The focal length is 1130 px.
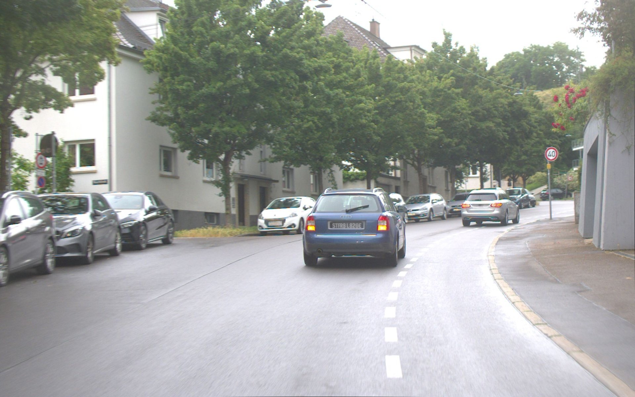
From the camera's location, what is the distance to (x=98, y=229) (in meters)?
22.3

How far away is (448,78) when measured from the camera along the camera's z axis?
73733mm

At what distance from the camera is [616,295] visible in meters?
14.4

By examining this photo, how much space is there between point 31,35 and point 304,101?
2049 centimetres

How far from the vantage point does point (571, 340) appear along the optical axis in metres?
10.6

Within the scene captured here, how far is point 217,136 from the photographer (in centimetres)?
4237

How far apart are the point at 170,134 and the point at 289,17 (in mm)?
7457

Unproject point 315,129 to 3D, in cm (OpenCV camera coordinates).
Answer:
(1, -292, 5119)

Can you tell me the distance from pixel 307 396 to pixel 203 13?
1407 inches

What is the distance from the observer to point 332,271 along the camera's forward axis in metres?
19.6

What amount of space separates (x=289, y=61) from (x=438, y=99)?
83.3 feet

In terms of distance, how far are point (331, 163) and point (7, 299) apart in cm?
3747

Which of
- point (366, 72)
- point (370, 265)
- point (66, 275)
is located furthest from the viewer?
point (366, 72)

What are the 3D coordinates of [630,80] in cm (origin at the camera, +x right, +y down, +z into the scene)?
(637, -228, 2293)

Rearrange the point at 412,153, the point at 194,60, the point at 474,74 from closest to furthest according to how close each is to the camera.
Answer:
the point at 194,60, the point at 412,153, the point at 474,74

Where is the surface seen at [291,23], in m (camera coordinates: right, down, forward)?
(-0.90, -6.52, 43.59)

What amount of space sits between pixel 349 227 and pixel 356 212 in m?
0.42

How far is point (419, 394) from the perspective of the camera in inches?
321

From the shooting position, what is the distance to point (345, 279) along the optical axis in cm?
1761

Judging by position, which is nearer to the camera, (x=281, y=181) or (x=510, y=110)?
(x=281, y=181)

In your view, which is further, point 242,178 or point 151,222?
point 242,178

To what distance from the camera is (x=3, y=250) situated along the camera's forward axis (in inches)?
673
